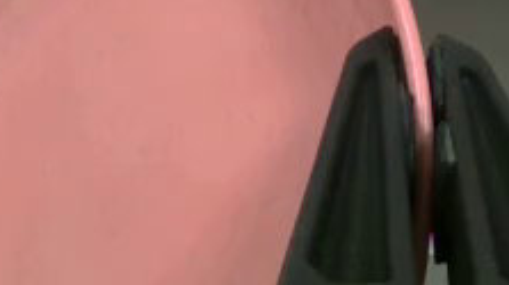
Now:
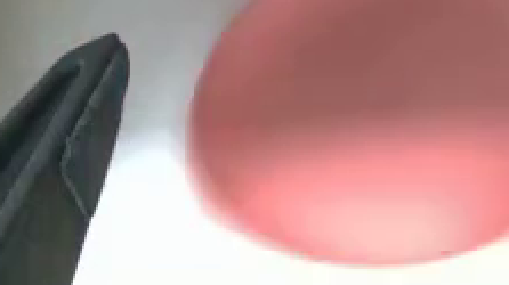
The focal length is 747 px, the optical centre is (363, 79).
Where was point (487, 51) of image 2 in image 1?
hidden
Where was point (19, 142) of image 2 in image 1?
on the gripper
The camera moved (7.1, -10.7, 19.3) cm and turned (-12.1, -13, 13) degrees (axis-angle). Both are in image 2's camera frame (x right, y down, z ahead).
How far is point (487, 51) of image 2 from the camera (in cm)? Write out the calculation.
Match in image 1: hidden, so can't triangulate
Depth by eye ~ 25.7 cm
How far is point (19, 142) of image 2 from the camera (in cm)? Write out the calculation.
Match in image 1: it moves with the camera, so can't triangulate
Depth by eye ~ 9.3 cm
